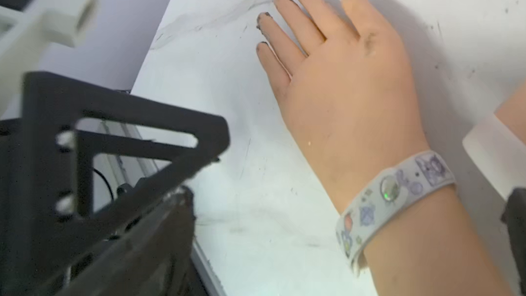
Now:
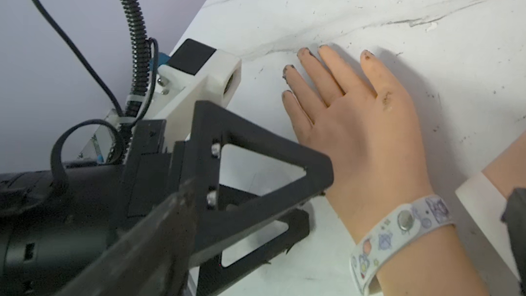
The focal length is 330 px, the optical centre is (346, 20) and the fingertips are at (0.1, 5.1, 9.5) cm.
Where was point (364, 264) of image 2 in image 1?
[346, 242]
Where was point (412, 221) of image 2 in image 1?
[397, 189]
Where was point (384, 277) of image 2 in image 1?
[369, 257]
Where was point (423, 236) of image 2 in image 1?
[413, 205]
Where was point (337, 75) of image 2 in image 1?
[317, 19]
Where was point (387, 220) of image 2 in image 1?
[368, 189]
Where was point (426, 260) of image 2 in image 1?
[417, 237]
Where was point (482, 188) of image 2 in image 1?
[495, 134]
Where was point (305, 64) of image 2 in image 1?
[281, 10]
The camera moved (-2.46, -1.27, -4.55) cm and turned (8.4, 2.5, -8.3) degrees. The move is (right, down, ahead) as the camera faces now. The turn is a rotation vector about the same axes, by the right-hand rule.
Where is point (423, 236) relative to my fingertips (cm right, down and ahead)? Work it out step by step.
Same point in image 1: (413, 205)
Lens distortion: small, but non-square pixels can throw off triangulation
Depth by eye ≈ 16.3 cm
Right of the camera ≈ 3.8 cm
Down from the camera ≈ 10.0 cm
From the fingertips = (right, down, depth) − fingertips = (3.8, 10.0, 16.3) − (0.1, 5.1, 9.5) = (3.7, 4.9, 6.8) cm
Would closing now pinch that exact spot? no
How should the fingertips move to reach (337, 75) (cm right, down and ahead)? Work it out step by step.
Same point in image 1: (317, 19)
Lens distortion: small
Corrected for the turn = (317, 19) rotated by (-8.4, -2.5, 8.3) degrees = (299, 62)
Shift in x = 299 − 337 = -38 px
Pixels from centre = 299 − 346 = -47 px
Depth = (focal length × move right − pixels from centre × move ahead) / shift = (330 × (-2.46) − (-47) × (-4.55)) / (-38) = (-811.8 − 213.85) / (-38) = -1025.65 / (-38) = 27.0 cm
Right of the camera ≈ -0.7 cm
Down from the camera ≈ 4.2 cm
From the fingertips = (right, down, depth) − fingertips = (-0.7, 4.2, 27.0) − (0.1, 5.1, 9.5) = (-0.8, -0.9, 17.5) cm
Would closing now pinch that exact spot? no
